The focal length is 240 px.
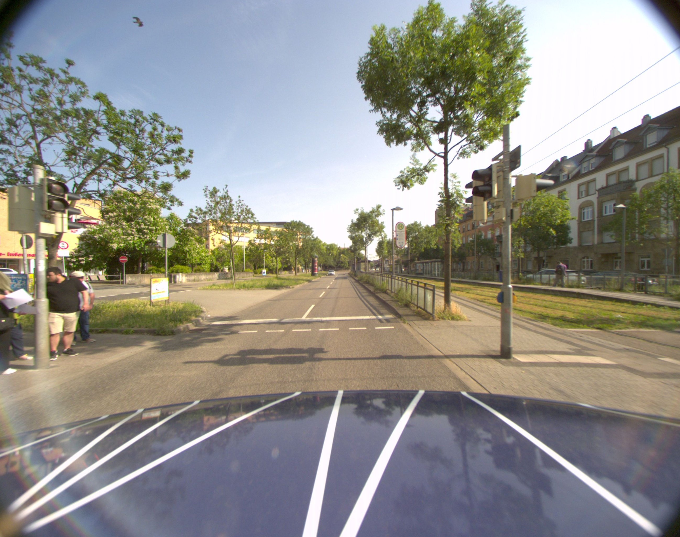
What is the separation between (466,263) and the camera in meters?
67.7

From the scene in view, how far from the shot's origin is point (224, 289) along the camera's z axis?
57.0 ft

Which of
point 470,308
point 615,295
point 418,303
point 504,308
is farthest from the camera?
point 615,295

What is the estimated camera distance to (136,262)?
24896 millimetres

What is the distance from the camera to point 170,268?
28901 millimetres

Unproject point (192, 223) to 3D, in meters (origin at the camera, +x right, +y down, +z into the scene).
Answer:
(-11.03, -3.35, 17.93)

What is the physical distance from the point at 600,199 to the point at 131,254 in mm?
56761

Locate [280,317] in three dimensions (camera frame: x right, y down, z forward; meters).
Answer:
(-2.17, 1.77, 8.67)

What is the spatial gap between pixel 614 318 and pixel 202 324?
13.3 metres

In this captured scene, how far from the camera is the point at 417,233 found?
48.5 metres

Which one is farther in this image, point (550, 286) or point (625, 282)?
point (550, 286)

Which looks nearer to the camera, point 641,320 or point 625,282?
point 641,320

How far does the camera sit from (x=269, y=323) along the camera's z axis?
25.4 feet

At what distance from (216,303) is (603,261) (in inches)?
1813

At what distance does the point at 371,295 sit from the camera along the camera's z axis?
14.6 meters

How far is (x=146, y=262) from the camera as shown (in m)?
25.0

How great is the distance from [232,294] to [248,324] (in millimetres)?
8737

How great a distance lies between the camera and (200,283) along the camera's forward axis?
23401 mm

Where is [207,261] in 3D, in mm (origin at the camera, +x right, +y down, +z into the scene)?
(-18420, -909, 33408)

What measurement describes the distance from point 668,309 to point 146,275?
3434 centimetres

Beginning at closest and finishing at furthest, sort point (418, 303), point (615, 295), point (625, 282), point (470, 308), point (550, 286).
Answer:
point (418, 303)
point (470, 308)
point (615, 295)
point (625, 282)
point (550, 286)

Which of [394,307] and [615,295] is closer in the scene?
[394,307]

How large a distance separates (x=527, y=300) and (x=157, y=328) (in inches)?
621
